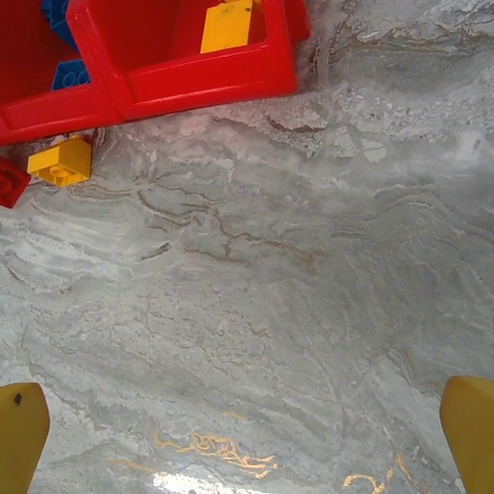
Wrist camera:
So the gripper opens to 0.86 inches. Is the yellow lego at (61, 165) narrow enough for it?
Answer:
No
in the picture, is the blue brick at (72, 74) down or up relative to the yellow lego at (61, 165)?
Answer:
up
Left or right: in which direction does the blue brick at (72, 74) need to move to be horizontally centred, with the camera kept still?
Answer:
right
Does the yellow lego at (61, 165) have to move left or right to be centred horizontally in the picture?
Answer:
right
